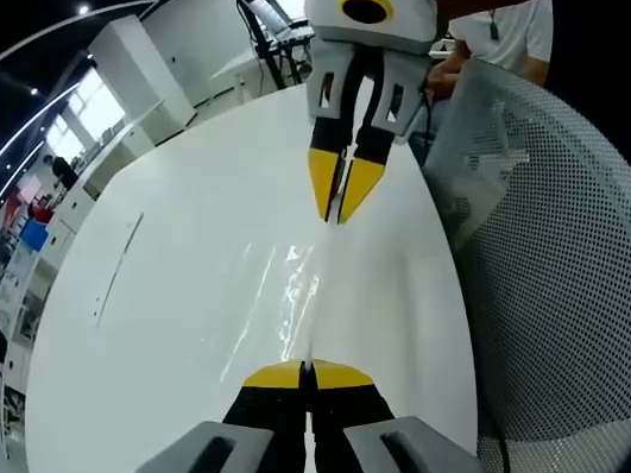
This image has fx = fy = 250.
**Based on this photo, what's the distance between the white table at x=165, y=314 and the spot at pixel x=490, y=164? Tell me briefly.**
Just about 438 mm.

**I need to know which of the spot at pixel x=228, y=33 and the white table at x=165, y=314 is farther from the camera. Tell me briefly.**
I think the spot at pixel x=228, y=33.

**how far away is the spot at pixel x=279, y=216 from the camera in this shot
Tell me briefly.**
It's about 345 mm away.

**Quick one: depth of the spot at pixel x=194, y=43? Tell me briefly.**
3190 mm or so.

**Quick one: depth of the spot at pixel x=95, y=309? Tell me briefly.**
Close to 374 mm.

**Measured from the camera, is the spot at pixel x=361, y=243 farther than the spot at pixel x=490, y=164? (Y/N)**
Y

